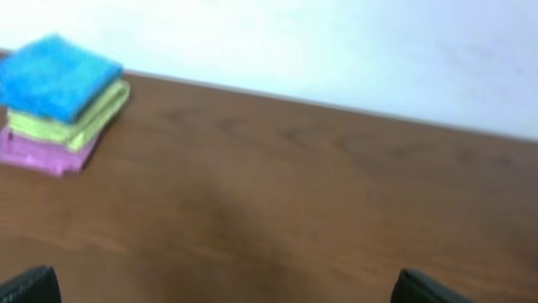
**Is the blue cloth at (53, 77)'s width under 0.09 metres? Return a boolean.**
false

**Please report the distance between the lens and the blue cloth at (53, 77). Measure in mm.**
466 millimetres

